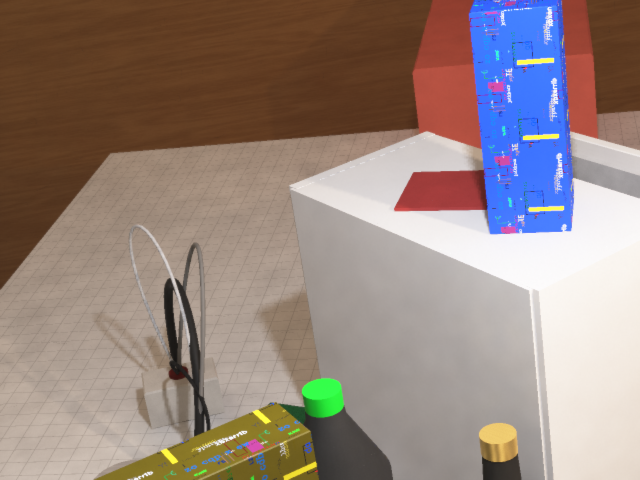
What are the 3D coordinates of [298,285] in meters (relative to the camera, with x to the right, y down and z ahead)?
(-0.031, 0.066, 1.834)

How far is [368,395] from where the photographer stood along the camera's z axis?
4.222 ft

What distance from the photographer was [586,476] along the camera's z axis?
1100 mm

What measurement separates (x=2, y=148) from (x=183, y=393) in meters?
2.082

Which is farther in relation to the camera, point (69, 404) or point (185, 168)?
point (185, 168)

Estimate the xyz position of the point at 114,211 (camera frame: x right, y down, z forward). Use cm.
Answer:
(-35.4, -4.9, 219.5)

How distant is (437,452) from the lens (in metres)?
1.213

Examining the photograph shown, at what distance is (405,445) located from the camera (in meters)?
1.260

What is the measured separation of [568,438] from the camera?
42.21 inches

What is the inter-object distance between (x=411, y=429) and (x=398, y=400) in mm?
31

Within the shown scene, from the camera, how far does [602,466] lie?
1110 millimetres

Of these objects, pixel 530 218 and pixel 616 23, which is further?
pixel 616 23

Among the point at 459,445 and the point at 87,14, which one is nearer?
the point at 459,445

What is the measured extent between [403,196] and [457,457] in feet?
0.818

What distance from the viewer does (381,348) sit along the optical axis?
4.040 ft

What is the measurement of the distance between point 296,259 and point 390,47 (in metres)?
1.603

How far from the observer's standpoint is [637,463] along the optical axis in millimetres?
1138

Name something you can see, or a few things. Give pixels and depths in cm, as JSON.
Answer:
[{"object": "box", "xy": [523, 114], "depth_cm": 105.4}]
